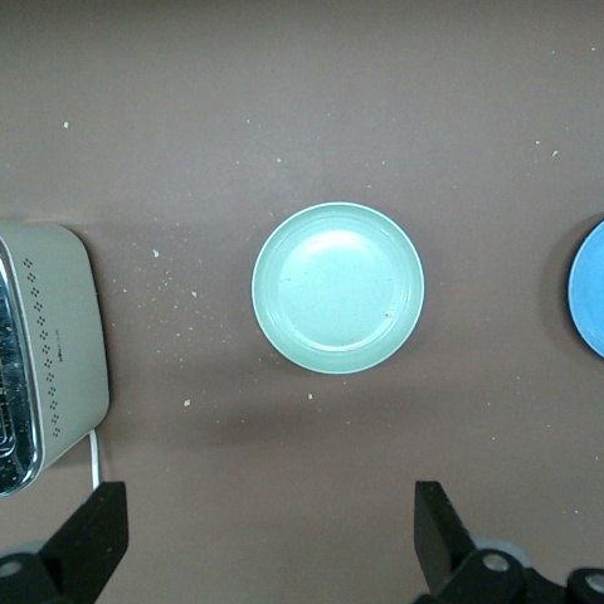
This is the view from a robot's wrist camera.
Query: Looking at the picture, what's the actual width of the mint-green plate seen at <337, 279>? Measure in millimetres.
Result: 199 mm
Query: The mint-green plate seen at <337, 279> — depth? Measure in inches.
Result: 22.8 in
